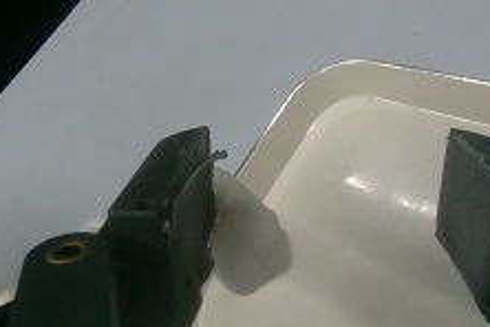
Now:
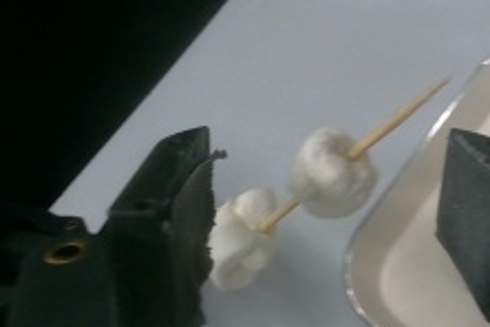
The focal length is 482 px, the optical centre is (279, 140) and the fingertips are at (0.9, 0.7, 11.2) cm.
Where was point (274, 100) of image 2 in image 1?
[105, 129]
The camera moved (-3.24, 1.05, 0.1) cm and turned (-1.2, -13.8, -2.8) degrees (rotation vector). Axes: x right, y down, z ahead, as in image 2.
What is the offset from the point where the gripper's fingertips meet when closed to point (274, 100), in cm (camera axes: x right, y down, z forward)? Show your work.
Match in image 1: (105, 129)
Lens distortion: small
With the camera's turn undone = (105, 129) rotated by (1.2, 13.8, 2.8) degrees = (229, 114)
Shift in x = 229 - 274 = -45 px
Pixels from centre = 229 - 279 = -50 px
Depth = (focal length · move right - pixels from centre · move ahead) / shift = (482 · (-3.24) - (-50) · 0.1) / (-45) = (-1561.68 - (-5)) / (-45) = -1556.68 / (-45) = 34.6 cm
Right of the camera = (x - centre x) · depth / focal length = (274 - 279) · 34.6 / 482 = -0.4 cm
Down from the camera = (y - centre y) · depth / focal length = (100 - 140) · 34.6 / 482 = -2.9 cm
From the fingertips = (right, down, depth) - fingertips = (-0.4, -2.9, 34.6) - (0.9, 0.7, 11.2) = (-1.3, -3.6, 23.4) cm
Would the fingertips close on that exact spot? no
